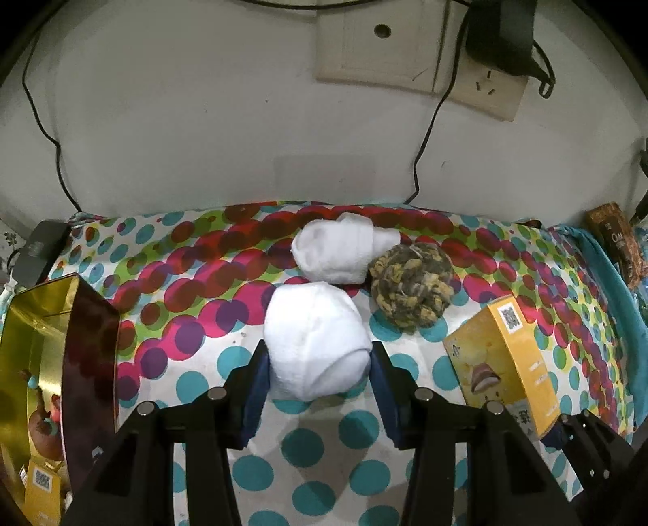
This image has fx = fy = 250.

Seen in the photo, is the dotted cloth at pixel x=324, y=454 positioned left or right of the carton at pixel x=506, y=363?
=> left
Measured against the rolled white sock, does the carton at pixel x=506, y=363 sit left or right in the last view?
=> right
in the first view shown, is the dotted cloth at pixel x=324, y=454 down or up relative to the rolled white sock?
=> down
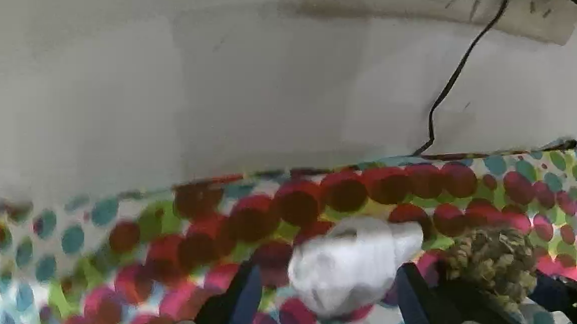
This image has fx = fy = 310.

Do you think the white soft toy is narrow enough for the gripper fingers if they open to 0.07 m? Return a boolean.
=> true
